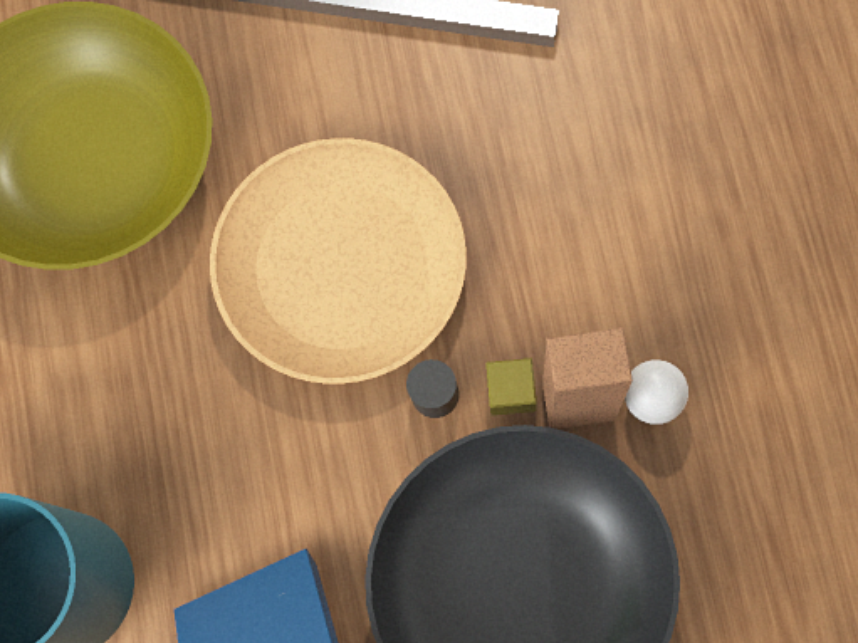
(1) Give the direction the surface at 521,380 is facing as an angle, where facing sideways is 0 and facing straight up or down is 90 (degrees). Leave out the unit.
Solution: 90
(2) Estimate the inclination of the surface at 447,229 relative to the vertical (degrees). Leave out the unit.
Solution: 51
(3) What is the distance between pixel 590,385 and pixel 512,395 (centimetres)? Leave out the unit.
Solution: 9
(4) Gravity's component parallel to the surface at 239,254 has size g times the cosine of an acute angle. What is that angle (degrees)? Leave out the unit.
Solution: 59
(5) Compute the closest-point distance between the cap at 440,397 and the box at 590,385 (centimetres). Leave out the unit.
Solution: 5
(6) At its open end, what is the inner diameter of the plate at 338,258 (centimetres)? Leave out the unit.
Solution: 14
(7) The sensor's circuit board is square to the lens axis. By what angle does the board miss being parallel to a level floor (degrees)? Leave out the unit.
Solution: 16
